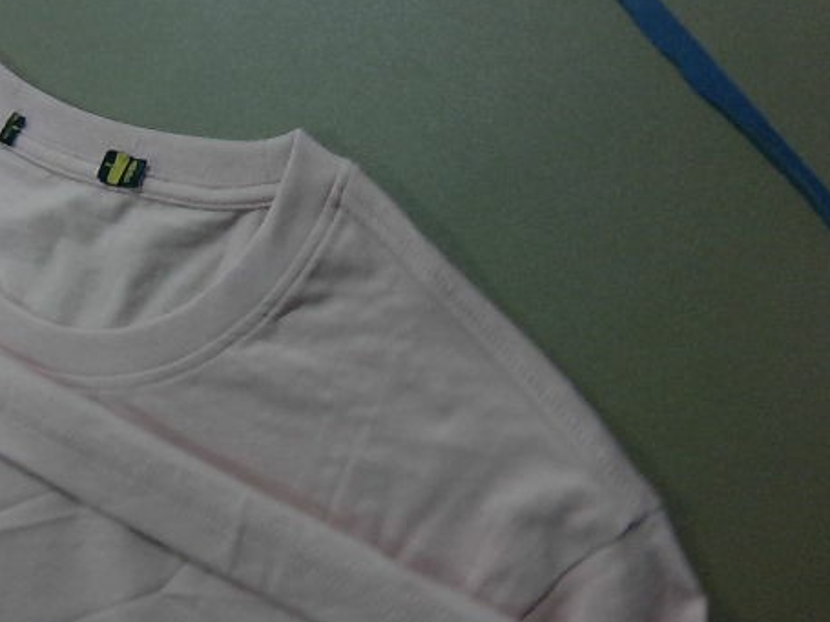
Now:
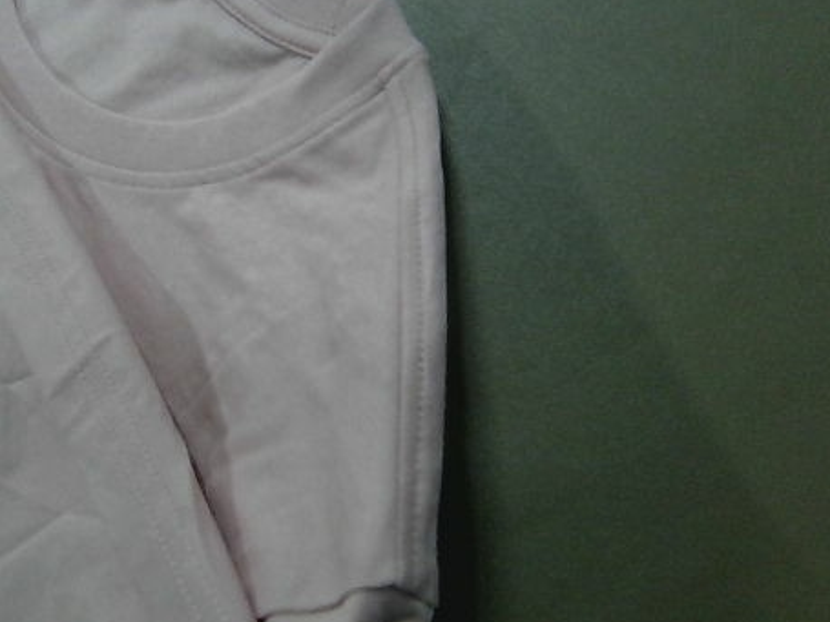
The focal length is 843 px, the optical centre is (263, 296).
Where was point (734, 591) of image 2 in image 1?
out of view
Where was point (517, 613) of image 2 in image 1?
out of view
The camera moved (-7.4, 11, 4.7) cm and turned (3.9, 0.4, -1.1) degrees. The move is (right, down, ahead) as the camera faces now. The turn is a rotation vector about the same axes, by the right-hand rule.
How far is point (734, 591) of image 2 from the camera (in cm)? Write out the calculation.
Match in image 1: out of view, so can't triangulate
Estimated depth ~ 18.5 cm
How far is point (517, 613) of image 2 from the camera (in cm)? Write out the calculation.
Match in image 1: out of view, so can't triangulate
Estimated depth ~ 19.6 cm
